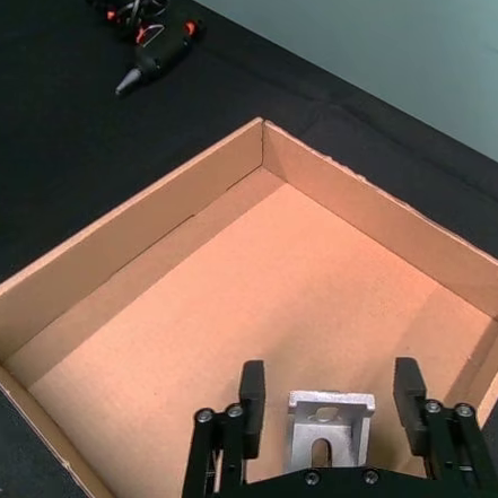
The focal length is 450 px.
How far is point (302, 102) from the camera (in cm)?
37.4
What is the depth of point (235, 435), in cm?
12.6
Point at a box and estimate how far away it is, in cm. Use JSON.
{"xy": [389, 221], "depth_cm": 27.1}
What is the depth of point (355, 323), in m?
0.250
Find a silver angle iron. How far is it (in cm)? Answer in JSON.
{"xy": [330, 436], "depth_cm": 20.2}
